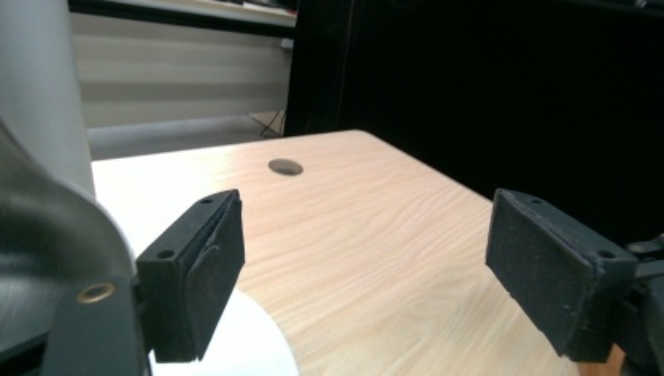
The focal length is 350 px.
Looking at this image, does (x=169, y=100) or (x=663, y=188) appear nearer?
(x=663, y=188)

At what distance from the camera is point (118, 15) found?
0.816m

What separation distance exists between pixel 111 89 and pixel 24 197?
1.382 meters

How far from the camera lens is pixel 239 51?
4.980 feet

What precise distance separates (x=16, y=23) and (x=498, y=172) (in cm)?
123.7

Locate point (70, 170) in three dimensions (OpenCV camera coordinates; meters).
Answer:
(-0.078, -0.005, 0.101)

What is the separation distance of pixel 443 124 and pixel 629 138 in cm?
52.2

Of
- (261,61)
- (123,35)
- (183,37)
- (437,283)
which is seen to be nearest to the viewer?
(437,283)

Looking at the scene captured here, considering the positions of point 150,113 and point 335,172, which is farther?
point 150,113

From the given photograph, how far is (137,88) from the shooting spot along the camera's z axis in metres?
1.291

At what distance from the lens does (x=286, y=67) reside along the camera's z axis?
1.746 metres

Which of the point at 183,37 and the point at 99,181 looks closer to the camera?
the point at 99,181

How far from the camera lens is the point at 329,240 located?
357 millimetres

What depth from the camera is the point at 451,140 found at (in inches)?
48.75

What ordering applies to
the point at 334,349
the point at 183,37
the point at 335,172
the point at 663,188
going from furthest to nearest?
the point at 183,37
the point at 663,188
the point at 335,172
the point at 334,349

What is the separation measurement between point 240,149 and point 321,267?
0.243 m

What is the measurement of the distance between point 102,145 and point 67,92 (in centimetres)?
154.9

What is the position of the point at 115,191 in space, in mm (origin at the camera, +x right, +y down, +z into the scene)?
(-219, 3, 345)

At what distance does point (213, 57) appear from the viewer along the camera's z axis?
1.449 m

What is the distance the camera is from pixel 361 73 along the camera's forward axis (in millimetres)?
1429

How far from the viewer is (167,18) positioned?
2.928ft

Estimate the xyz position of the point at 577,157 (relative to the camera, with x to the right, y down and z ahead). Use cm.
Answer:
(70.8, -8.7, 98.7)

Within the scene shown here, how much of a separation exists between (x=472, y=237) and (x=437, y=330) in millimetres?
174
